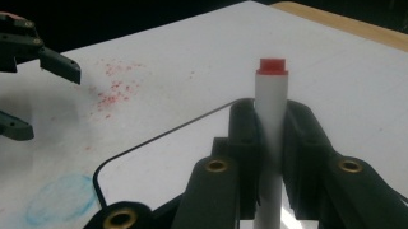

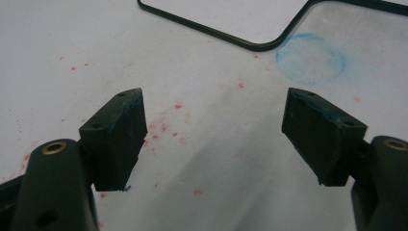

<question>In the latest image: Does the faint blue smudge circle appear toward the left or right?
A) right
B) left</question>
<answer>A</answer>
